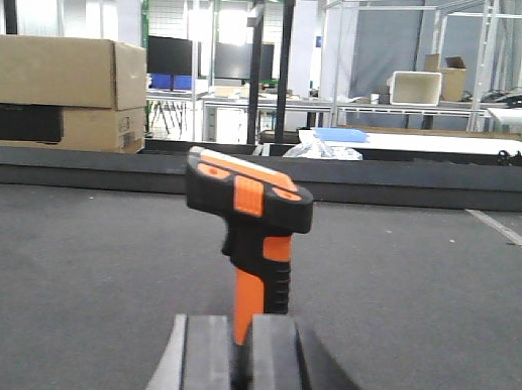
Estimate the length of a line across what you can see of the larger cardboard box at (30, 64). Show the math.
Physical size: about 12.9 cm
Opposite edges: (29, 103), (32, 36)
Apparent size = sqrt((32 - 29)^2 + (103 - 36)^2) = 67 px
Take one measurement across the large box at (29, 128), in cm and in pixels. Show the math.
Physical size: about 8.3 cm
Opposite edges: (29, 146), (30, 105)
Apparent size = sqrt((30 - 29)^2 + (146 - 105)^2) = 41 px
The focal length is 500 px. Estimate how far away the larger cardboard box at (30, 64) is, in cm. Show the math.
Depth = focal length * physical size / apparent size = 500 * 12.9 / 67 = 96.3 cm
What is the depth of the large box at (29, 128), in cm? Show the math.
Depth = focal length * physical size / apparent size = 500 * 8.3 / 41 = 101.2 cm
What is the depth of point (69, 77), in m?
0.994
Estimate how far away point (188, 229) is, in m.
0.794
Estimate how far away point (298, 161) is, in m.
0.968
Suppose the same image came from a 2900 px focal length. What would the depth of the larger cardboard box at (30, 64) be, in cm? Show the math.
Depth = focal length * physical size / apparent size = 2900 * 12.9 / 67 = 558.4 cm
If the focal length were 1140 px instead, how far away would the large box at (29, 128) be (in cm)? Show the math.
Depth = focal length * physical size / apparent size = 1140 * 8.3 / 41 = 230.8 cm
